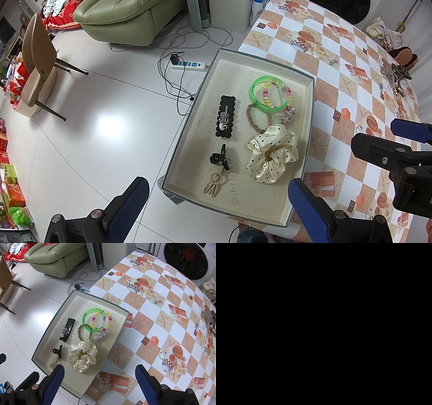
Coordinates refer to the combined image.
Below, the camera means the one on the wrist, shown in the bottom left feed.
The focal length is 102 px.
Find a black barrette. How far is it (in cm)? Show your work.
Pixel: (68, 329)
Edge pixels: (62, 341), (72, 318)
Size in the image = sqrt((72 - 62)^2 + (341 - 318)^2) = 25 px
Real size: about 8.0 cm
Distance = focal length * real size / size in the image = 102 * 8.0 / 25 = 32.6 cm
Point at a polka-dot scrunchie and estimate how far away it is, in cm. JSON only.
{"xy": [83, 356], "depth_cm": 26.3}
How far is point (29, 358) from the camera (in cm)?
95.1
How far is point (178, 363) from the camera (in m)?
0.27
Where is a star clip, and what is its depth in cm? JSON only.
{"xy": [103, 335], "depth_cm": 30.7}
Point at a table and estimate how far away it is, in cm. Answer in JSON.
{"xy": [159, 308], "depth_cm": 31.2}
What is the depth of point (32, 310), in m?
1.06
